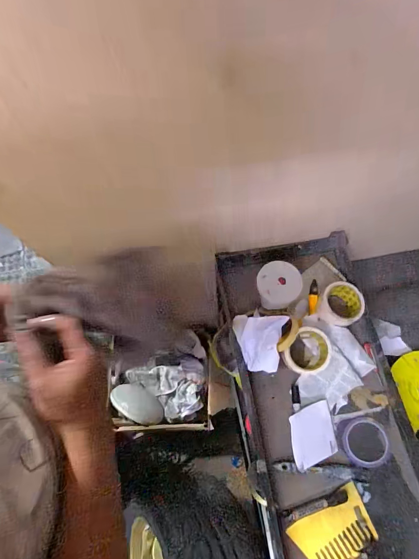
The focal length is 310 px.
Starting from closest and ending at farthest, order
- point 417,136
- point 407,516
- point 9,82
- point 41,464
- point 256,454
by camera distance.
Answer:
point 41,464, point 9,82, point 407,516, point 417,136, point 256,454

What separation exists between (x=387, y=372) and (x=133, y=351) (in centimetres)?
82.8

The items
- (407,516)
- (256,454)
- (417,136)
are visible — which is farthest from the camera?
(256,454)

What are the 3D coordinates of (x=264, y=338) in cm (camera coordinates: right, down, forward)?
(11.3, 12.5, 61.3)

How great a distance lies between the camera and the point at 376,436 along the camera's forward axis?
56.1 centimetres

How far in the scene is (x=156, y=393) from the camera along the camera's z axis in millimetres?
1095

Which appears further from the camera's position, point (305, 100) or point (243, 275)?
point (243, 275)

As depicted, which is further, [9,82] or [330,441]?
[330,441]

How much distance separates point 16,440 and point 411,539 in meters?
0.649

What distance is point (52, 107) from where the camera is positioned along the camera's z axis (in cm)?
46.7

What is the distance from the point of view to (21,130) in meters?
0.480

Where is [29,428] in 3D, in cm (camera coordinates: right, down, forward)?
(-18.7, 16.0, 32.7)

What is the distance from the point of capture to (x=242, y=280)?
0.776m

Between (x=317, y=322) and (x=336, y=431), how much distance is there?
23.2cm

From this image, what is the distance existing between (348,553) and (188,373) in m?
0.711

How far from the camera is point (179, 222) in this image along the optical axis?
0.675 metres

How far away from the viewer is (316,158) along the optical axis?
0.604 metres

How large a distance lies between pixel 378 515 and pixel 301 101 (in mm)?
727

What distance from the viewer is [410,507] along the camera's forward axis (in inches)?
19.14

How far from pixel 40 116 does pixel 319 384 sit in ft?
2.095

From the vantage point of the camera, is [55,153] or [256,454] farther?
[256,454]

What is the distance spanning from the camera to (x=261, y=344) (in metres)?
0.612

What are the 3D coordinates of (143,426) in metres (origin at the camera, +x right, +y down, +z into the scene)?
(-0.214, 0.498, 1.000)
